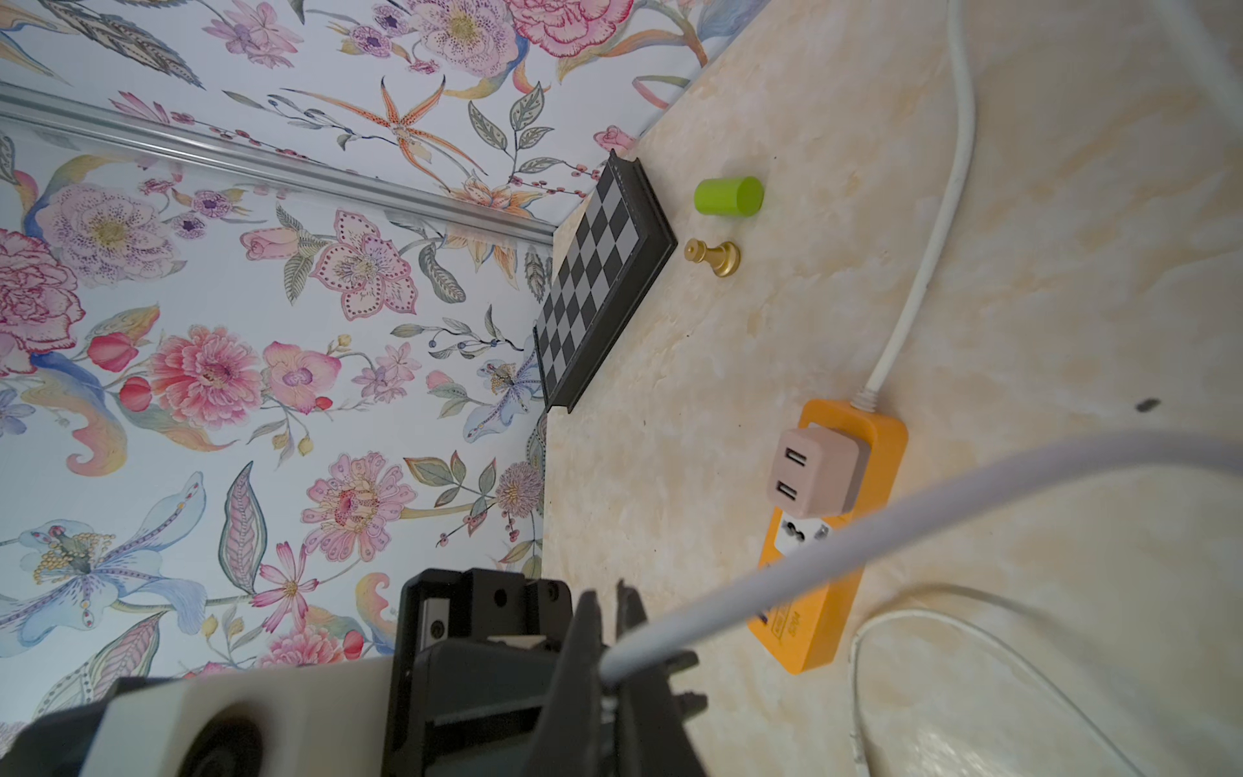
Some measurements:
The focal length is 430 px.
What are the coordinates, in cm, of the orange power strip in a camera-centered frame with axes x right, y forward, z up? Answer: (13.1, 26.2, -14.2)
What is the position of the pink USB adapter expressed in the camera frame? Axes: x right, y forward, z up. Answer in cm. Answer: (10.7, 21.8, -4.5)
